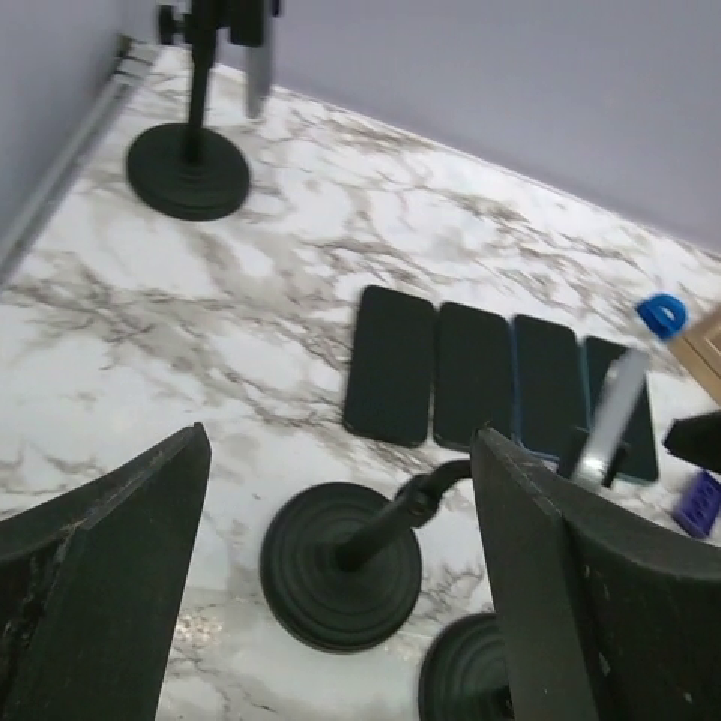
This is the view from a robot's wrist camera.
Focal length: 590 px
How far must the fingertips go to be at the phone at 612,428?
A) 0.093 m
B) 0.045 m
A)
